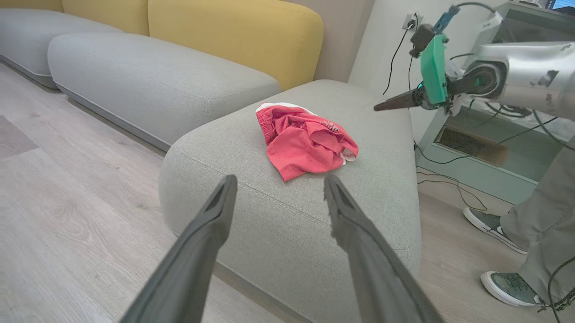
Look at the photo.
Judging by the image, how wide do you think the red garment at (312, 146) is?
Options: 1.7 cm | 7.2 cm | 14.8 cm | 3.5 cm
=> 14.8 cm
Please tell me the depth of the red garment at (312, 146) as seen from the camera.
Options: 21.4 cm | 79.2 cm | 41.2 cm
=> 41.2 cm
